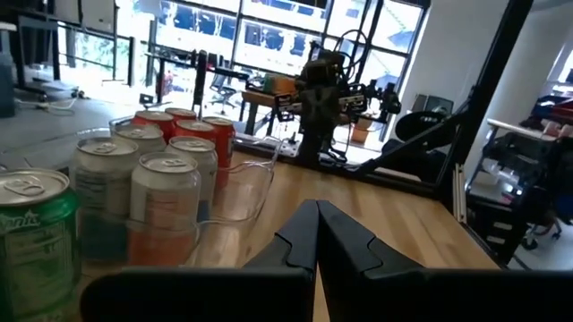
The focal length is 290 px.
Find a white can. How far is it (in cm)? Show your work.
Location: (166, 177)
Edges: (160, 227), (169, 153)
Span in the image = sqrt((169 - 160)^2 + (227 - 153)^2) = 75 px
Actual span ≈ 7.6 cm
Distance from the camera = focal length * actual span / span in the image = 290 * 7.6 / 75 = 29.4 cm
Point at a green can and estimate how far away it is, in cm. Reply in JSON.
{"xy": [40, 264], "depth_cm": 19.8}
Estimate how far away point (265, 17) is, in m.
3.110
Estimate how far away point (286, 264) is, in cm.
6.1
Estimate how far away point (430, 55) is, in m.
2.973
